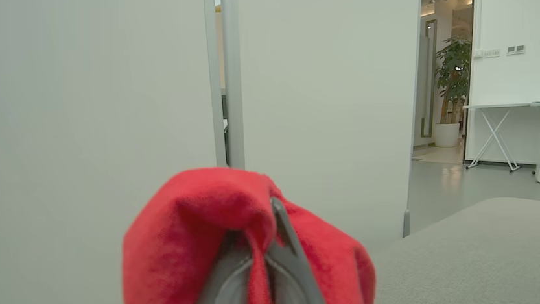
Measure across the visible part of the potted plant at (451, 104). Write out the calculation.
Physical size ≈ 137.9 cm
Endpoints: (450, 146), (454, 36)
Apparent size = √((454 − 450)² + (146 − 36)²) = 110 px
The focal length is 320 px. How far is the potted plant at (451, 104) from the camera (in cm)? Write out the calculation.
Depth = focal length × physical size ÷ apparent size = 320 × 137.9 ÷ 110 = 401.2 cm
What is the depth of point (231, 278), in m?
0.071
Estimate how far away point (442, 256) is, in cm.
67.4
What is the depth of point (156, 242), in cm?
7.4
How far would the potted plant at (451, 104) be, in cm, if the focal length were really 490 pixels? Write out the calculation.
Depth = focal length × physical size ÷ apparent size = 490 × 137.9 ÷ 110 = 614.3 cm
